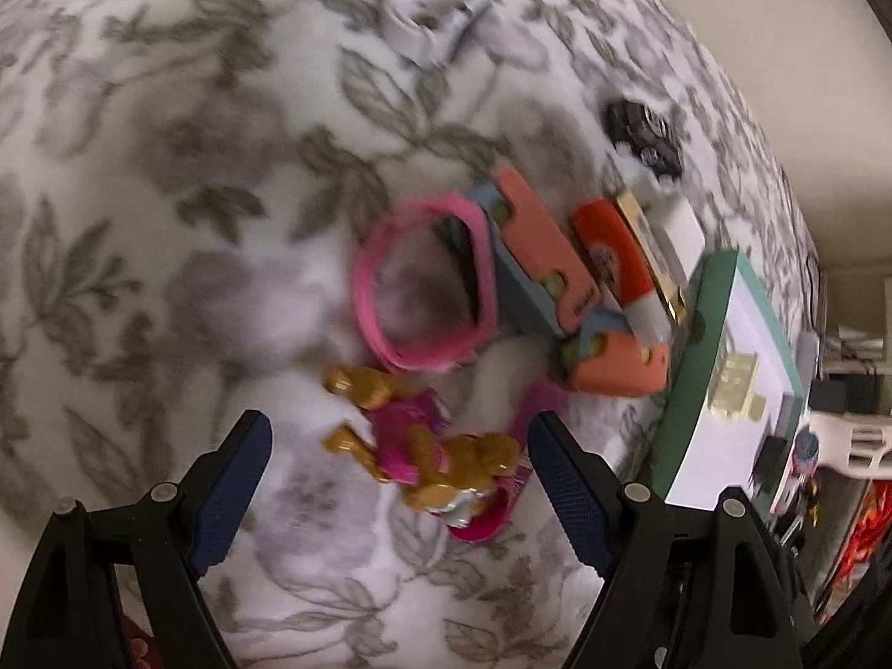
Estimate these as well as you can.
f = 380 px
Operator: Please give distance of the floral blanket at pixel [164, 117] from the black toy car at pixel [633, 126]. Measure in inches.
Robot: about 9.3 in
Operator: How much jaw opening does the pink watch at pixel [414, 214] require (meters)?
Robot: about 0.048 m
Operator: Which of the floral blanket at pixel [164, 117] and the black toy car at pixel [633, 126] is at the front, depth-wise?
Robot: the floral blanket
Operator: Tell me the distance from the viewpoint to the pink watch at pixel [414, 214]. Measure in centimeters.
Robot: about 12.2 cm
